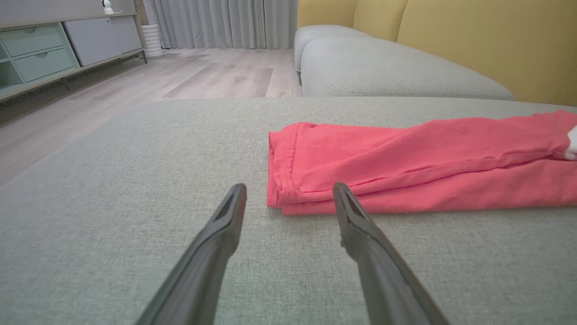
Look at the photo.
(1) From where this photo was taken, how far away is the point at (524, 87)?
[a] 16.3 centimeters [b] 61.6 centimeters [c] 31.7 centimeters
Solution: b
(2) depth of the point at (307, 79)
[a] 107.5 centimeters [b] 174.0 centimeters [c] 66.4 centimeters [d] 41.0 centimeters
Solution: a
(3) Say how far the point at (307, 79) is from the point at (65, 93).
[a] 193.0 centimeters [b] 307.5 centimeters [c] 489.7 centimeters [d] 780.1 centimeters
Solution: a
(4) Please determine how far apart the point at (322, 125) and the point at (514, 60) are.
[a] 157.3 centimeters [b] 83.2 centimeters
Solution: b
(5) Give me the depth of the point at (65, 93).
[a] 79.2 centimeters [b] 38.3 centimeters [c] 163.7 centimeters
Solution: c
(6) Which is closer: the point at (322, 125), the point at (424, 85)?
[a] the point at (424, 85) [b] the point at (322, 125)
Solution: b
